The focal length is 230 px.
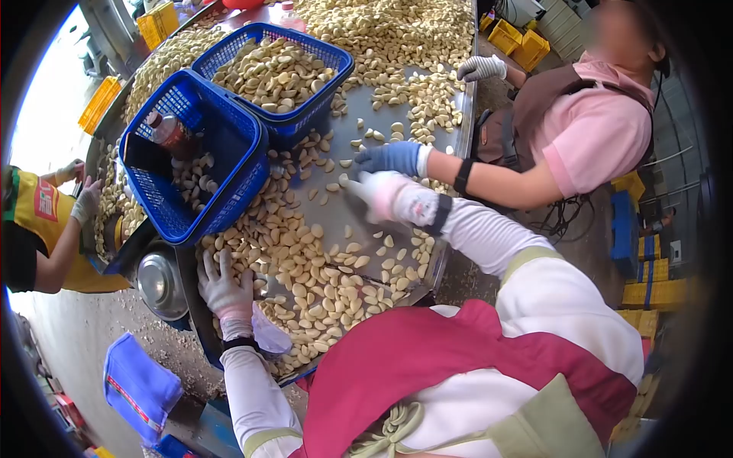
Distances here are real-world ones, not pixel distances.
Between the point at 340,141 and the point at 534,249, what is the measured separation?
0.47 m

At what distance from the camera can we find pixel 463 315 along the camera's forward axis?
25.0 cm

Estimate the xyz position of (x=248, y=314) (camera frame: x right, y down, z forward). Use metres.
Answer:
(-0.226, 0.178, 0.414)

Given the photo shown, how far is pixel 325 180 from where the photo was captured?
504 millimetres

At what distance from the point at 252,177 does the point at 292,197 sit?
0.416 ft

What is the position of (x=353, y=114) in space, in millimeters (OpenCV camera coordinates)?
(-16, -288, 553)

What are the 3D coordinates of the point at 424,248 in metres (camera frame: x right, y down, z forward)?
(0.149, 0.048, 0.514)

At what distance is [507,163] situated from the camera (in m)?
0.44

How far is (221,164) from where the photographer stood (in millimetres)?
445

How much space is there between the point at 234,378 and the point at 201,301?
0.656 ft

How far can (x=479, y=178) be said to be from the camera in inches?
14.74

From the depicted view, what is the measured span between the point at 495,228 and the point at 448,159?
16.5 centimetres

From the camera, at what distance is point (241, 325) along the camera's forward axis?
0.38 meters

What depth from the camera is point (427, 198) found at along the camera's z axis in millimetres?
342

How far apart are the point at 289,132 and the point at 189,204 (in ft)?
0.88

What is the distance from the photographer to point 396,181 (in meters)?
0.38

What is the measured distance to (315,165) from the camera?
1.645 feet

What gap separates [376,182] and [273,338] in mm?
1157
